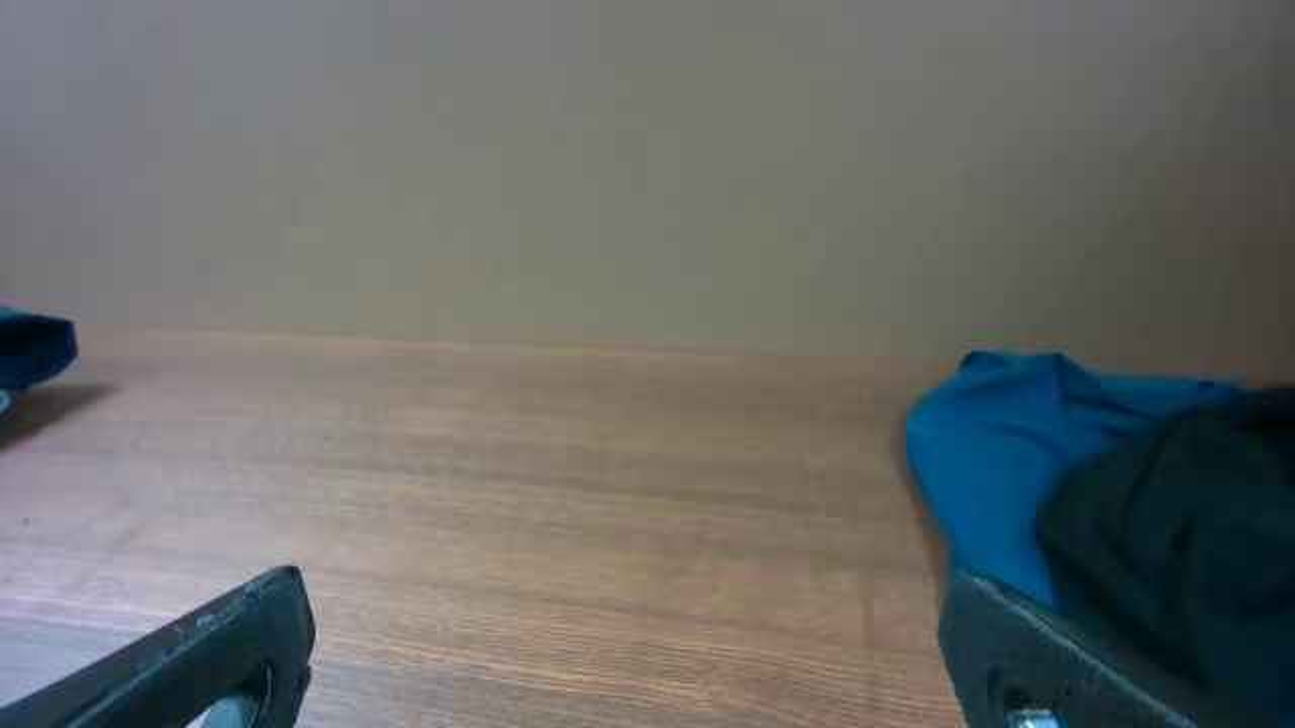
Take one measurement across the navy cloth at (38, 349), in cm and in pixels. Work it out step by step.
Actual size ≈ 5.6 cm
Edges: (38, 316), (38, 383)
Size in the image = 383 - 316 = 67 px
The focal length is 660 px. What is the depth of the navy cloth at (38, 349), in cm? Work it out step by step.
Depth = focal length · actual size / size in the image = 660 · 5.6 / 67 = 55.2 cm
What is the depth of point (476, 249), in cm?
62.4
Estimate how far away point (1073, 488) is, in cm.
35.9
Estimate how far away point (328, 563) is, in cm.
37.7
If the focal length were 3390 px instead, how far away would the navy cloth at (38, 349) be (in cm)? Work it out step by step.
Depth = focal length · actual size / size in the image = 3390 · 5.6 / 67 = 283.3 cm
